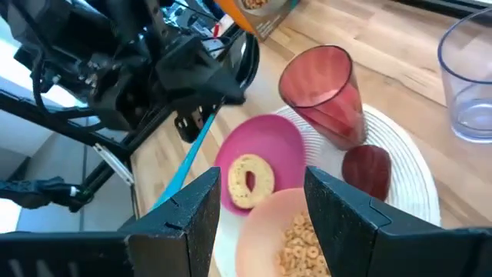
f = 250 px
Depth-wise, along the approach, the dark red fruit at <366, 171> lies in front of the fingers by 19 centimeters.
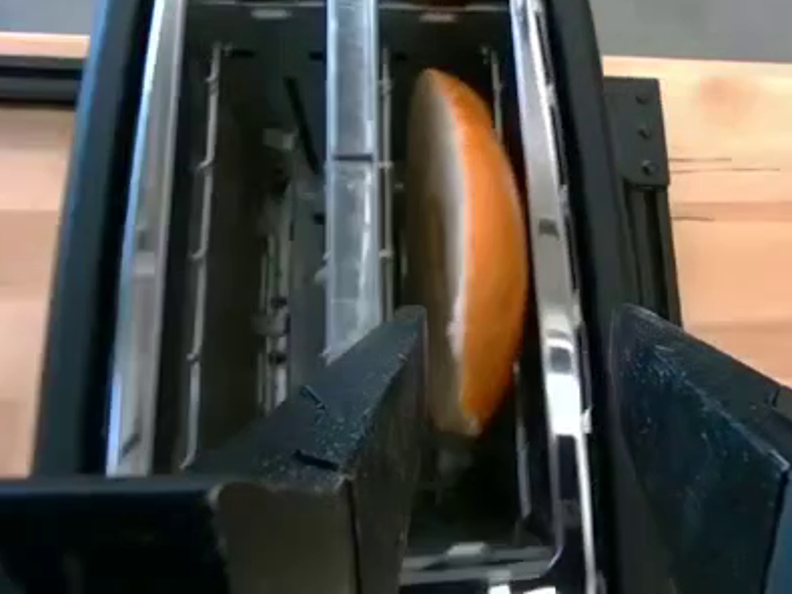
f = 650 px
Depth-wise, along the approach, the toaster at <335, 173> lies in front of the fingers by 7 centimeters.
